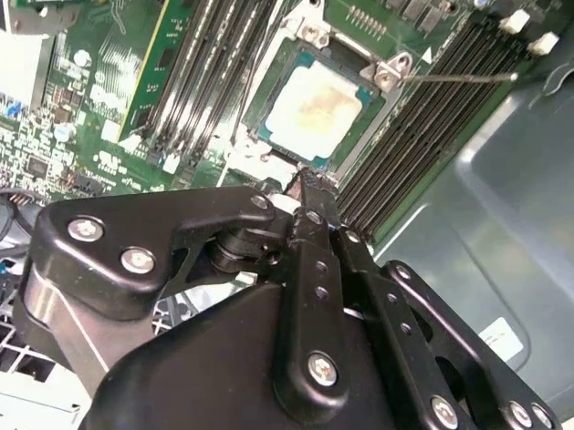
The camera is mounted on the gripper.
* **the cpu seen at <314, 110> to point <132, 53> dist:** 10 cm
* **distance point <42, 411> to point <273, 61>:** 25 cm
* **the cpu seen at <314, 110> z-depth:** 20 cm
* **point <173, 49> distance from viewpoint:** 18 cm
